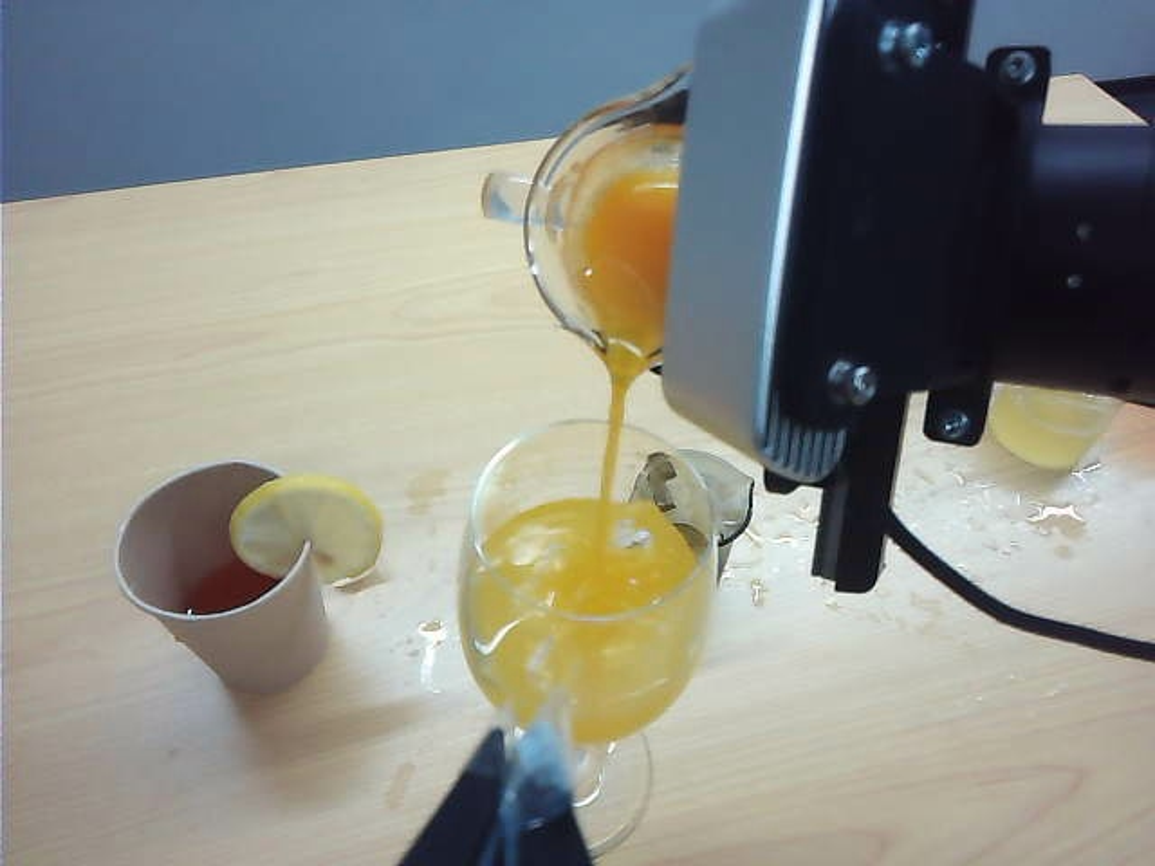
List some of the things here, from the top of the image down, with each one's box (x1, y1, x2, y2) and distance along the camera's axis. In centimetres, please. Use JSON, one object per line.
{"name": "cup of yellow liquid", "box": [987, 384, 1121, 471], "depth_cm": 47.5}
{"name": "wine glass", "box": [458, 420, 716, 855], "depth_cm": 23.4}
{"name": "silver metal object", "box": [630, 449, 754, 577], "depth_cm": 39.6}
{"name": "paper cup", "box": [116, 462, 328, 693], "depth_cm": 35.8}
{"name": "lemon slice", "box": [229, 474, 383, 583], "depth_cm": 32.7}

